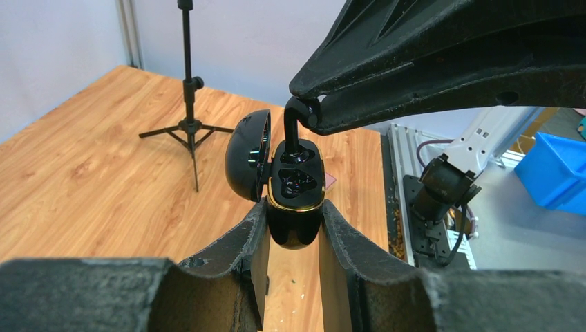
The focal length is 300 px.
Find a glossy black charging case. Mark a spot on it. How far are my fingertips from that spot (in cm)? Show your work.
Where the fingertips would meet: pixel (295, 203), depth ~ 14.9 cm
Glossy black charging case: pixel (295, 181), depth ~ 11.9 cm
Forward = object depth - fingertip depth = 11.9 - 14.9 = -3.0 cm
Right of the fingertips ~ 0.1 cm
Down from the fingertips ~ -1.2 cm
Distance = sqrt(forward**2 + right**2 + down**2) = sqrt((-3.0)**2 + 0.1**2 + (-1.2)**2) = 3.2 cm
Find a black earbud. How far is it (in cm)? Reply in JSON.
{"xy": [293, 128], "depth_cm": 12.8}
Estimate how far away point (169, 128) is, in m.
0.571
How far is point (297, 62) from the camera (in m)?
0.754
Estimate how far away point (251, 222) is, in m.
0.111
